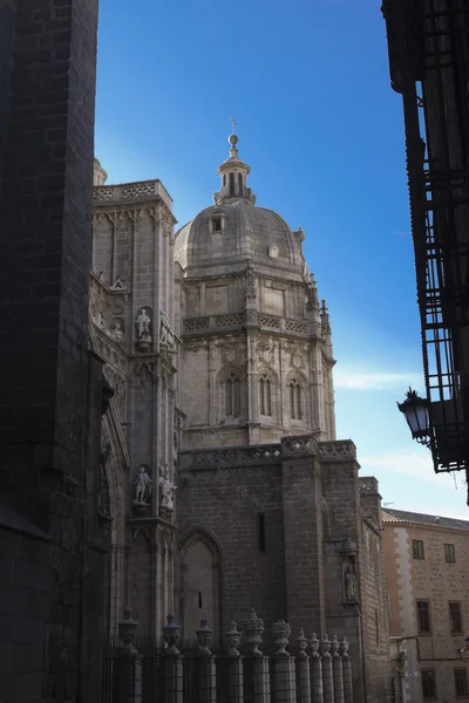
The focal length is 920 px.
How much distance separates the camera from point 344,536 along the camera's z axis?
24922 mm

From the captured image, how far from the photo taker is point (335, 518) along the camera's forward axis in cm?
2519

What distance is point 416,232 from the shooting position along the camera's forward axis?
9.85 metres

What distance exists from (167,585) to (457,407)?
13.9 meters

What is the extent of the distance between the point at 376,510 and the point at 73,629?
24.0 m

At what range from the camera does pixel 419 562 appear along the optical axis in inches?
1524

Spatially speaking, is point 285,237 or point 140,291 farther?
point 285,237

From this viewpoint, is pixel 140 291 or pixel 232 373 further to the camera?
pixel 232 373

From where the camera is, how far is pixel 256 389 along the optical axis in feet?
126

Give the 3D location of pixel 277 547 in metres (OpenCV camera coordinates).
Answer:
(1.16, 5.33, 24.97)

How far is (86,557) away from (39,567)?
1.04 metres

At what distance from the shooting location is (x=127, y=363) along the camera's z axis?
2494 cm

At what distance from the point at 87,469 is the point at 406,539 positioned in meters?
30.6

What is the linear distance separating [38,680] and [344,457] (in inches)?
695

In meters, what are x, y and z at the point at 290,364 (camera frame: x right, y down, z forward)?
(2.43, 0.59, 40.06)

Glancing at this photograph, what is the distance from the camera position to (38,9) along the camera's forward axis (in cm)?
1098

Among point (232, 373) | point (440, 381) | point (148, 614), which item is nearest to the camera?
point (440, 381)

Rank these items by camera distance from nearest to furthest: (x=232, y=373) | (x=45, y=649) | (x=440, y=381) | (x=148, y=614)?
(x=45, y=649) → (x=440, y=381) → (x=148, y=614) → (x=232, y=373)

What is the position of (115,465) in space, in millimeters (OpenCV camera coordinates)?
(-3051, 2931, 23578)

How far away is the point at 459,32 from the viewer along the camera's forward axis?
6957 mm

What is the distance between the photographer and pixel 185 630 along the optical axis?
83.9 feet

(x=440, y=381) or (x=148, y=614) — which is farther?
(x=148, y=614)

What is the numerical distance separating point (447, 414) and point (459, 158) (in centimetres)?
363
